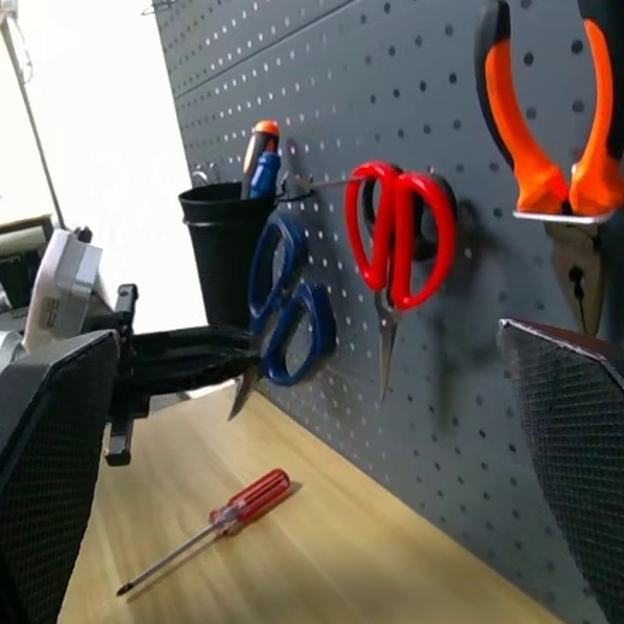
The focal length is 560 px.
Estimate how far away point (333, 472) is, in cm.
55.3
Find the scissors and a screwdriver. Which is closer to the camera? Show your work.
Scissors: pixel (281, 302), depth: about 40.2 cm
Screwdriver: pixel (259, 497), depth: about 52.2 cm
Depths: 40.2 < 52.2
Closer: scissors
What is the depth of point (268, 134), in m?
0.464
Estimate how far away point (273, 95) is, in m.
0.466
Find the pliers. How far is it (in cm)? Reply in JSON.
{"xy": [572, 208], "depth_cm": 22.2}
